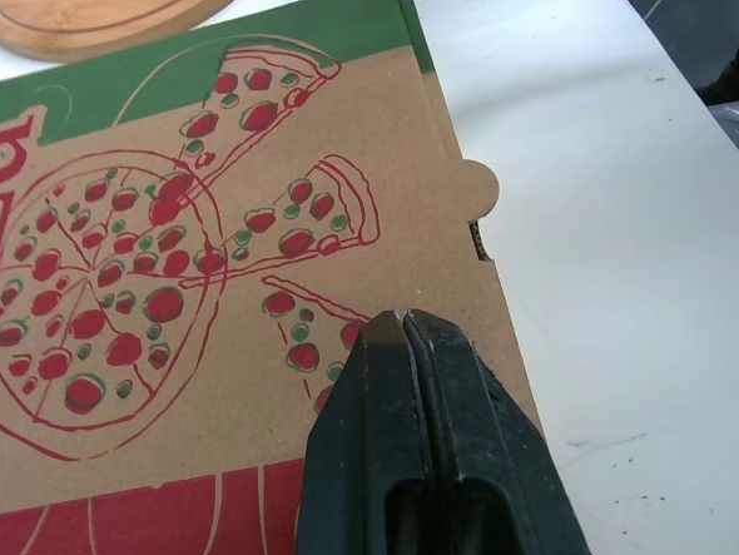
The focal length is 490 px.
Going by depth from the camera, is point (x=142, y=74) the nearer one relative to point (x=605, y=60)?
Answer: Yep
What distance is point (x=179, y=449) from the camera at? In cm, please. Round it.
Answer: 10 centimetres
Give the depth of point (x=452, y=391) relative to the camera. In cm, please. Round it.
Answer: 7 centimetres
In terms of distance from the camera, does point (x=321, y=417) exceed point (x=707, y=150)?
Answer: Nope
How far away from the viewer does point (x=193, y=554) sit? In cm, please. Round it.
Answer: 9 centimetres
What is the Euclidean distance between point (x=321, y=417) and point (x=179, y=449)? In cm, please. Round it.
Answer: 5 centimetres
